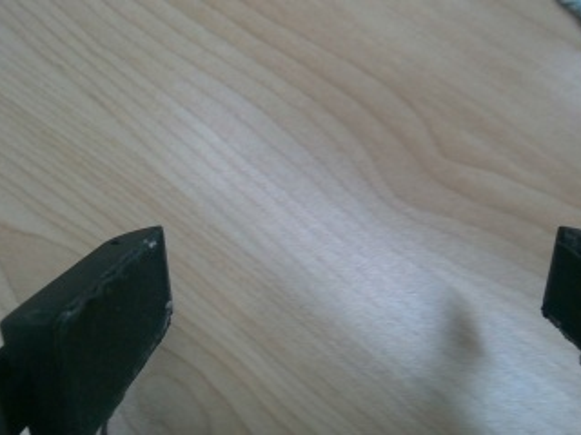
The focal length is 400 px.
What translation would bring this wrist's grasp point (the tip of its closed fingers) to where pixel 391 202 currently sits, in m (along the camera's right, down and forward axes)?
(0.017, -0.012, 0.023)

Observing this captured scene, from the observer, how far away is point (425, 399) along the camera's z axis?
10.9 centimetres

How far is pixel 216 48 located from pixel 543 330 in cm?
15.9

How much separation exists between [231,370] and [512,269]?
0.306 ft

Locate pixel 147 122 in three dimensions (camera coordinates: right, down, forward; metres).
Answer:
(-0.053, -0.036, 0.152)

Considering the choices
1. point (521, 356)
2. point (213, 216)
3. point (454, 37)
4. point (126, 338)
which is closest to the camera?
point (126, 338)

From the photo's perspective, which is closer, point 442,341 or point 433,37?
point 442,341

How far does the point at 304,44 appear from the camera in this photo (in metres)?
0.164

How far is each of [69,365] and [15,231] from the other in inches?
3.89

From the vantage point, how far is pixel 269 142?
5.76 inches

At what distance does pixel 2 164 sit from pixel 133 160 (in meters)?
0.047

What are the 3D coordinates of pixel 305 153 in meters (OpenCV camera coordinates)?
(0.006, -0.023, 0.143)

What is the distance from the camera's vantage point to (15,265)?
0.133 meters

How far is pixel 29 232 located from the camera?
0.137 meters

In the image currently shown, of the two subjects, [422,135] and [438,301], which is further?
[422,135]

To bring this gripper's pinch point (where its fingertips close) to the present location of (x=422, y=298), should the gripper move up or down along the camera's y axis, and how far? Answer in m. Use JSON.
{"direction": "down", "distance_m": 0.019}

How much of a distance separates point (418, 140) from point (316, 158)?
39 mm

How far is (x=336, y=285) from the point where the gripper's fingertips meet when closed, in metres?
0.020

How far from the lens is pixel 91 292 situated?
66mm

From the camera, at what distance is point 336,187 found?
5.41 inches

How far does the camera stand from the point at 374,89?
0.153 m

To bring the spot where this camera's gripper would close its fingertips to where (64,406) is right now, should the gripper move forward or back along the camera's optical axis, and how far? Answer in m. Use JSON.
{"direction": "back", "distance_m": 0.052}

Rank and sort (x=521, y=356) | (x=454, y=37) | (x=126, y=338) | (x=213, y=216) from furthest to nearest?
(x=454, y=37) > (x=213, y=216) > (x=521, y=356) > (x=126, y=338)

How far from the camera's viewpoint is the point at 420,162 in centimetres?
13.9

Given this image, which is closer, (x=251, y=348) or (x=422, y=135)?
(x=251, y=348)

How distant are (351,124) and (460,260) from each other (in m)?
0.063

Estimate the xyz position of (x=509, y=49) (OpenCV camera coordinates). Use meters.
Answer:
(0.092, -0.071, 0.158)
